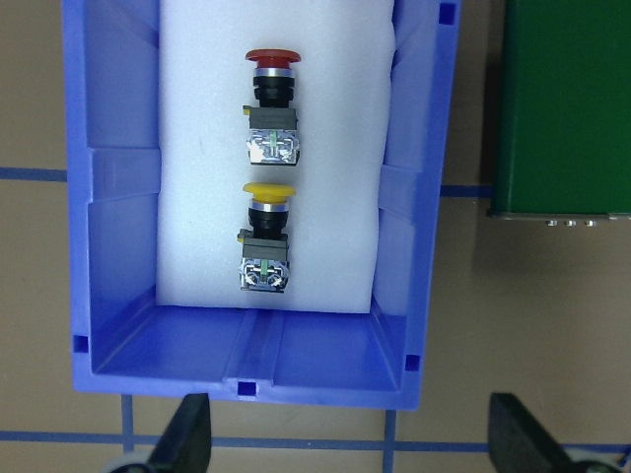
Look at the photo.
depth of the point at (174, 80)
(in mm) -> 337 mm.
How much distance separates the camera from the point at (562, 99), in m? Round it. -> 0.31 m, roughly.
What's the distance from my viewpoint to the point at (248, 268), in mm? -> I'd estimate 333 mm.
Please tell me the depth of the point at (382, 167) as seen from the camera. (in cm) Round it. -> Roughly 34 cm.
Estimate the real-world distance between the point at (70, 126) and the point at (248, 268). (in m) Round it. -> My estimate is 0.15 m.
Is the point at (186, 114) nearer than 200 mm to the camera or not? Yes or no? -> no
